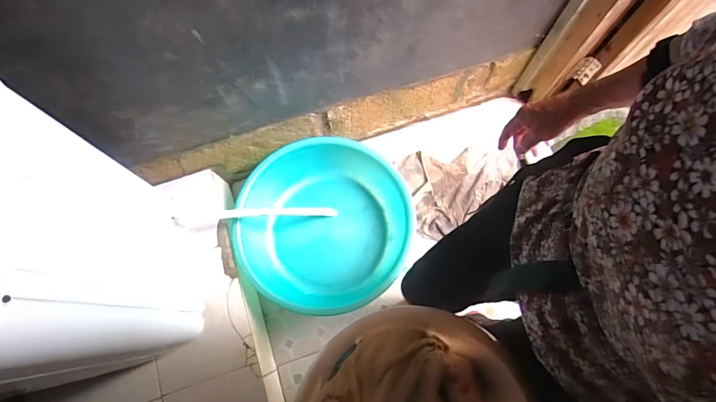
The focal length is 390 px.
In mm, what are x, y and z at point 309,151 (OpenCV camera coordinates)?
(-147, -152, 1208)

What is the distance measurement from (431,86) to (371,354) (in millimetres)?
798

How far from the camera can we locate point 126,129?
901mm

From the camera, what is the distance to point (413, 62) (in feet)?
3.294

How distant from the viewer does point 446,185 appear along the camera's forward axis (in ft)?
4.236

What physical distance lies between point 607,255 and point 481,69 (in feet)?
3.298

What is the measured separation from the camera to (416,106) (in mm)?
1251

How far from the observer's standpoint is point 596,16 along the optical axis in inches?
37.67

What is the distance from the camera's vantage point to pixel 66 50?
0.668m

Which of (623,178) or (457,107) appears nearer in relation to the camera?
(623,178)

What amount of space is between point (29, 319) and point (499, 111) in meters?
1.320

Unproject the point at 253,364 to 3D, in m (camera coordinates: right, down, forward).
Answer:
(-0.272, 0.427, 1.030)

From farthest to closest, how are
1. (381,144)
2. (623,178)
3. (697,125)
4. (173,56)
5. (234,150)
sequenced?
(381,144), (234,150), (173,56), (623,178), (697,125)

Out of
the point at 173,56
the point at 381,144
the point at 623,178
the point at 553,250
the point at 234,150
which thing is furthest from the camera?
the point at 381,144

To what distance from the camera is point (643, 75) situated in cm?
43.5

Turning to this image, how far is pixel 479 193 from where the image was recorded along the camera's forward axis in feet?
4.159

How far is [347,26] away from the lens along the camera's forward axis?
82.3 cm

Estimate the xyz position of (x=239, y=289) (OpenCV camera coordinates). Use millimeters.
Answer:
(-326, 244, 1089)

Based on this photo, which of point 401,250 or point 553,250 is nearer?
point 553,250

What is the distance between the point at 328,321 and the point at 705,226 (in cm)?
109.0

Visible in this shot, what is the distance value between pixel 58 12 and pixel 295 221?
0.801 metres

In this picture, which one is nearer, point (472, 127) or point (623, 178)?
point (623, 178)

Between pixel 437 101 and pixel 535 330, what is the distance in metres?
0.944
